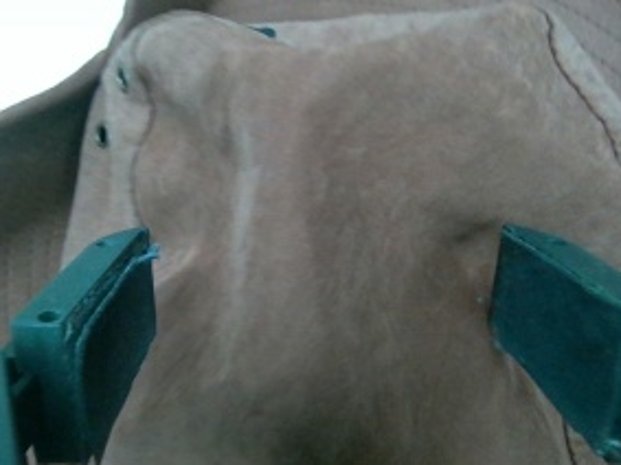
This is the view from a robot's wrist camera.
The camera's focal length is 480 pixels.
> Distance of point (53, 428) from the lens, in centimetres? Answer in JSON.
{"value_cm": 6.4}
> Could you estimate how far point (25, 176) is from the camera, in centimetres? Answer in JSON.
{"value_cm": 16.5}
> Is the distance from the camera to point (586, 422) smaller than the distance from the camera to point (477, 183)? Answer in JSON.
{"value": true}
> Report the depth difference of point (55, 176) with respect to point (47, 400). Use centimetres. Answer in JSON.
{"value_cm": 10.9}
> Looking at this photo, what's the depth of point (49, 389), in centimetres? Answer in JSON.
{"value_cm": 6.2}
